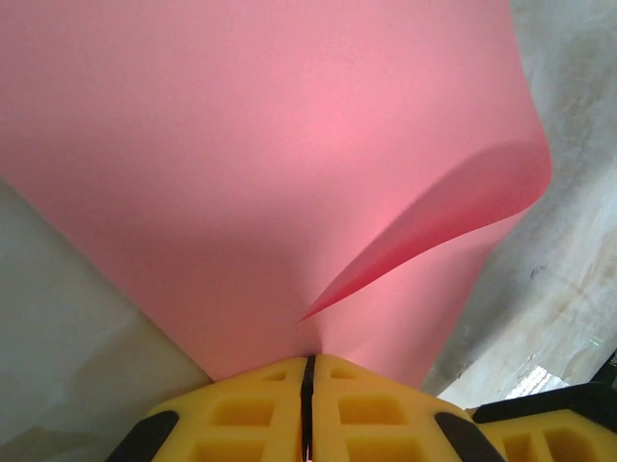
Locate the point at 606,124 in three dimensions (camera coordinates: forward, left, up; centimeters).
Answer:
(14.9, -12.1, 4.4)

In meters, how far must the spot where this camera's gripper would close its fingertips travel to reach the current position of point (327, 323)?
0.014

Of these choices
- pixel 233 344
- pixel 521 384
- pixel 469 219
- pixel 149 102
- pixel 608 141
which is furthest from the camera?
pixel 521 384

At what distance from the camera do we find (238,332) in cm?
7.6

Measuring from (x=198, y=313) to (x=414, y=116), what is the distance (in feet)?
0.201

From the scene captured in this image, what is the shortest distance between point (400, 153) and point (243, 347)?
0.178 ft

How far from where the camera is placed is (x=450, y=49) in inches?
3.24

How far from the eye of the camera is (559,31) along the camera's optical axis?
105mm

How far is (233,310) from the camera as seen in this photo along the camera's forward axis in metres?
0.074

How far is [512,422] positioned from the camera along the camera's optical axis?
0.108 metres

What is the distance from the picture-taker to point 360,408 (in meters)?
0.072

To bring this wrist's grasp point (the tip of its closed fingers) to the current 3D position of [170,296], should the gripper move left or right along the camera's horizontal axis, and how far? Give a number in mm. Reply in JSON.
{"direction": "left", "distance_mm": 23}

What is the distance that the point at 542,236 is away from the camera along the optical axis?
15.1cm

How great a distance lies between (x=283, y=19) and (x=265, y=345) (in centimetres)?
6.2

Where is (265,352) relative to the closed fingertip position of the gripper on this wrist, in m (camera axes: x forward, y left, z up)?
(-0.011, 0.009, 0.008)

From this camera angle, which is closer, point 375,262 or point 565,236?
point 375,262

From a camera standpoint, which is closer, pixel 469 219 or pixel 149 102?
pixel 149 102

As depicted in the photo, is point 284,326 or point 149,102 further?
point 284,326

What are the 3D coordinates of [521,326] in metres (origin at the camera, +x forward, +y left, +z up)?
(0.176, -0.102, -0.043)

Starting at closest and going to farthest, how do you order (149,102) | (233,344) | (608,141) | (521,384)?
(149,102), (233,344), (608,141), (521,384)

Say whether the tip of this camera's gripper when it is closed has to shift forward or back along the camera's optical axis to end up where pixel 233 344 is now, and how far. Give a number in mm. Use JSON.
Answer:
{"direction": "back", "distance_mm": 17}

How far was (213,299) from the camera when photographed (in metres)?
0.070

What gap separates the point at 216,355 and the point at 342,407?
0.026 metres

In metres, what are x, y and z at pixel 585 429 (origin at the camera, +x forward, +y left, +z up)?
(0.098, -0.074, -0.051)

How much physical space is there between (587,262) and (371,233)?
178mm

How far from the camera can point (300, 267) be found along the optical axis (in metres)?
0.079

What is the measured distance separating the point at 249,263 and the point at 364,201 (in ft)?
0.097
